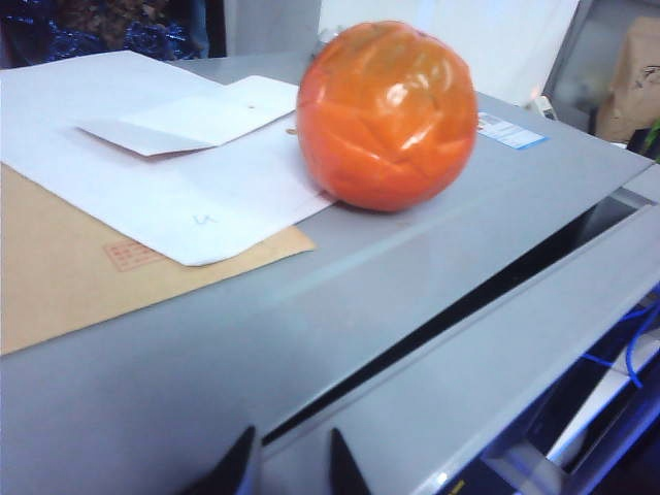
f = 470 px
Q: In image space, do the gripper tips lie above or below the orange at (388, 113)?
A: below
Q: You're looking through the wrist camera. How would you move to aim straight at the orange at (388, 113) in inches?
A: 1.0 inches right / 1.6 inches up
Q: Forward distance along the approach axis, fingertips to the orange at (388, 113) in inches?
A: 4.1 inches
